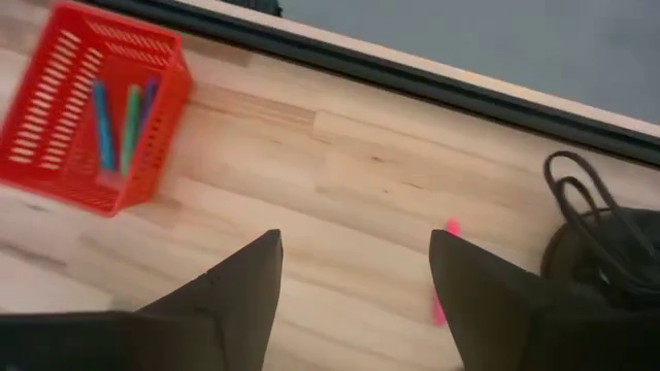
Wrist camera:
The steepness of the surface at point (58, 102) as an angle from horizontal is 83 deg.
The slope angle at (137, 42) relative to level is 79 deg.
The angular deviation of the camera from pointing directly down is 8 deg.
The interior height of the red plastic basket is 2 inches.
